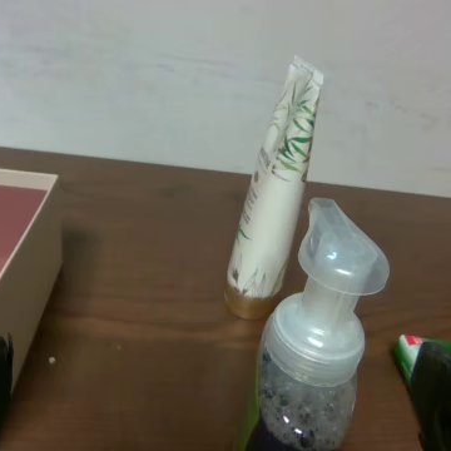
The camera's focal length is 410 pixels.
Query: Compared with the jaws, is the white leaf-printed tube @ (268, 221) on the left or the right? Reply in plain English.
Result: The lateral correction needed for the white leaf-printed tube @ (268, 221) is to the right.
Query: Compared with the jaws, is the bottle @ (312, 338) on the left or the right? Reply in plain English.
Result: The lateral correction needed for the bottle @ (312, 338) is to the right.
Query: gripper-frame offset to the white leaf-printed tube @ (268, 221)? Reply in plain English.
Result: In gripper coordinates, the offset from the fingertips to the white leaf-printed tube @ (268, 221) is 1.7 in right, 2.1 in down and 8.1 in forward.
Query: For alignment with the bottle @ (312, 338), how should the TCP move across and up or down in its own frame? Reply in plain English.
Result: To center the bottle @ (312, 338) on the tool axis, the gripper moves 1.6 in right and 1.6 in down.
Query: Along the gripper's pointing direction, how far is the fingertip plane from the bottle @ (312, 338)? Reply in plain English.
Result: The remaining forward travel before the fingers are even with the bottle @ (312, 338) is 2.4 in.
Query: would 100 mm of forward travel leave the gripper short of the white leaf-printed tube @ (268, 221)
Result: Yes
